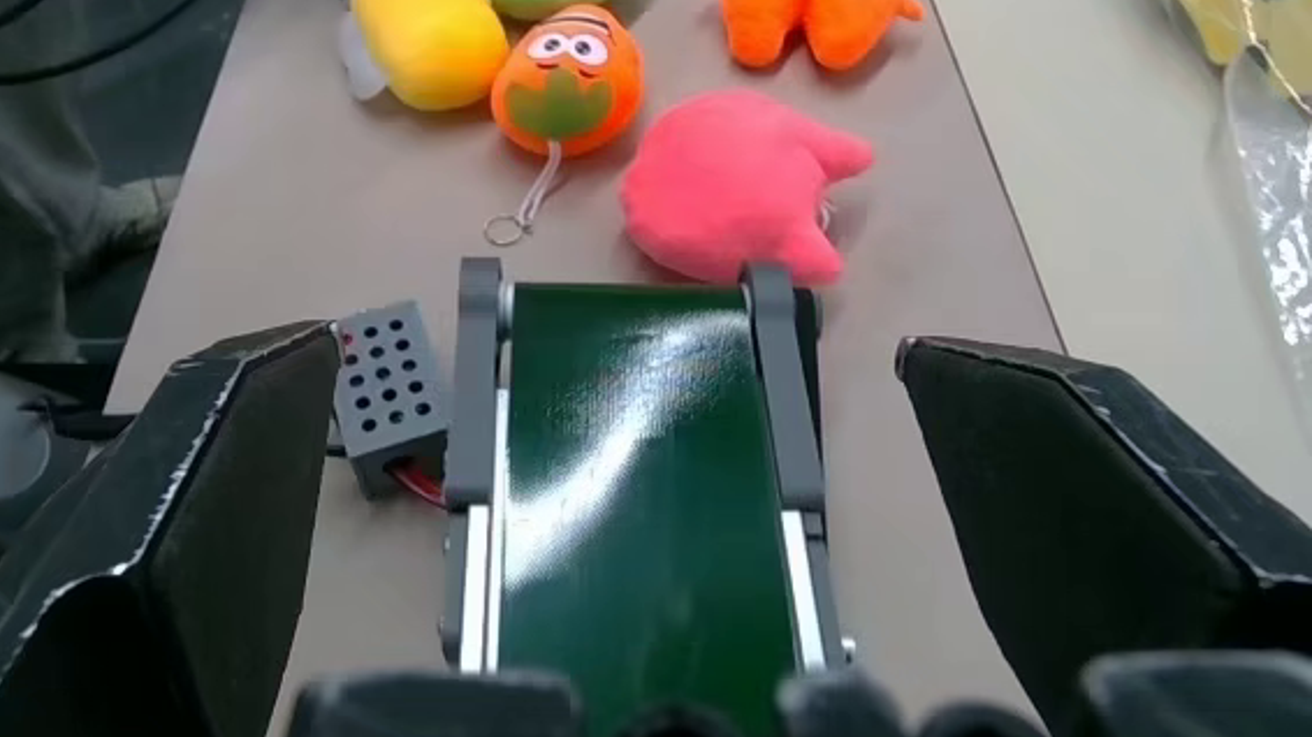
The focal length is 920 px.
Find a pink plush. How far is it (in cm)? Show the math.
Position in the image: (733, 170)
Edges: (634, 160), (819, 211)
Span in the image = √((819 − 634)² + (211 − 160)²) = 192 px
Physical span ≈ 8.0 cm
Distance = focal length × physical span ÷ span in the image = 920 × 8.0 ÷ 192 = 38.3 cm
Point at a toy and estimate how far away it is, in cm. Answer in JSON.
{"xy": [423, 35], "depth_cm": 43.0}
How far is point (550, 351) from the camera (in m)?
0.306
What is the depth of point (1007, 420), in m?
0.082
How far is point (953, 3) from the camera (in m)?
0.514
